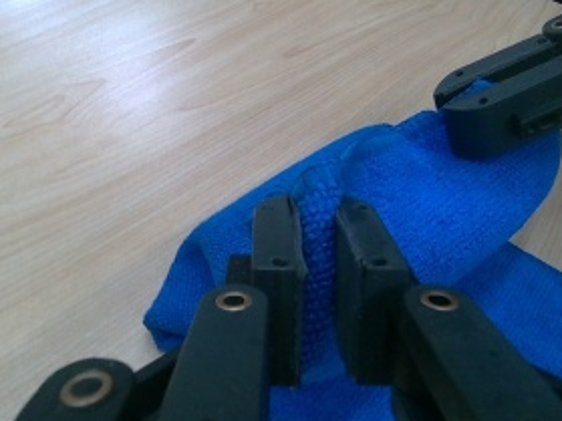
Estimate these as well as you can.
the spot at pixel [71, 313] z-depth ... 17 cm.
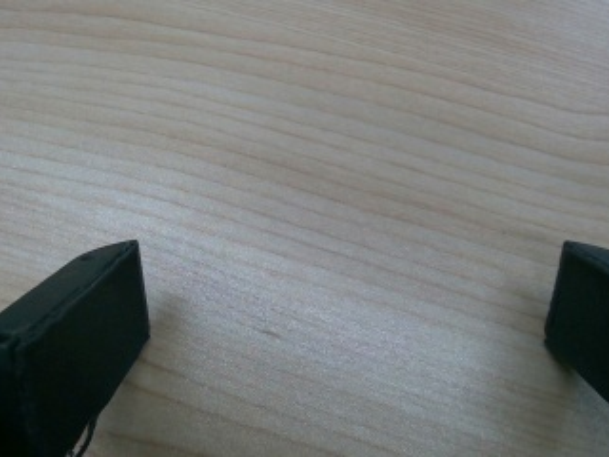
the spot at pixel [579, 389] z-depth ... 9 cm.
